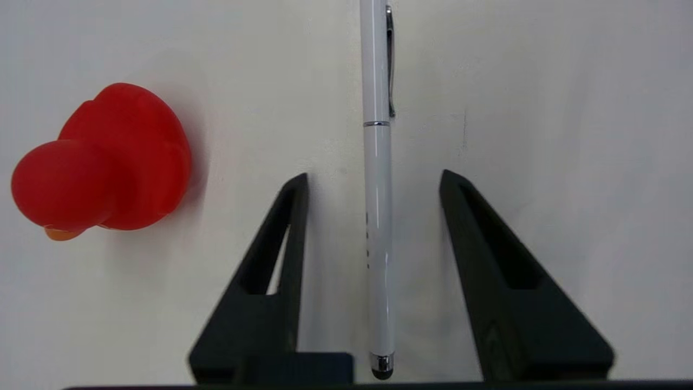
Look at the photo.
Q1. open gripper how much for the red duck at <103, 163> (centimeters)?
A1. approximately 5 centimeters

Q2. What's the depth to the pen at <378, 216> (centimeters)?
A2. approximately 13 centimeters

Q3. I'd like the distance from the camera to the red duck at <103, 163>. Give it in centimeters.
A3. approximately 11 centimeters

